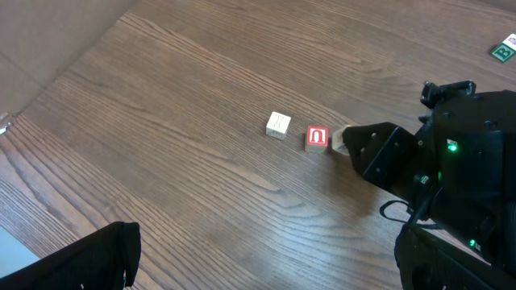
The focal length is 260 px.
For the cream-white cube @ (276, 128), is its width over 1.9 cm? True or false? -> true
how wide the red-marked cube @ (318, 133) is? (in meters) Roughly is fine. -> Somewhere near 0.03 m.
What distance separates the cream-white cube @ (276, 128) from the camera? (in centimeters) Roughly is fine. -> Approximately 40 cm.
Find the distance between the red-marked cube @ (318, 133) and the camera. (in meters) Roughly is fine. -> I'd say 0.39 m.
